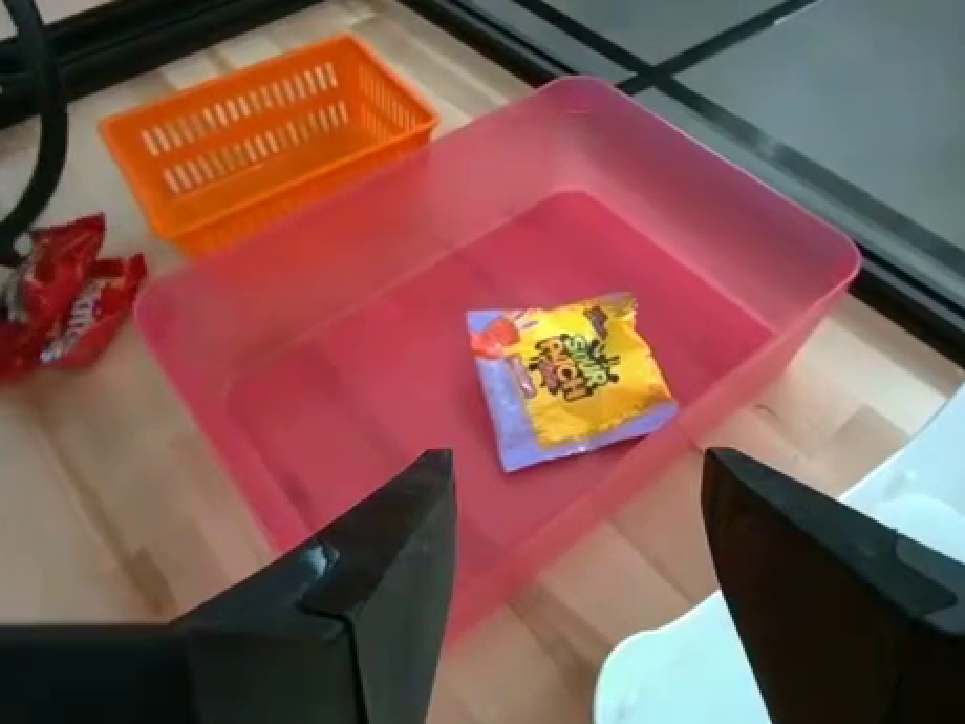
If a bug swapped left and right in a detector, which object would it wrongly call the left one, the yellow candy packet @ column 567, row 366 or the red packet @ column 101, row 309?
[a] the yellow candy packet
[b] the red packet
[a]
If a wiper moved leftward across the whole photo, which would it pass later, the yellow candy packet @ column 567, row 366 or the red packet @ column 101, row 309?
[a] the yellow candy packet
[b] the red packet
[b]
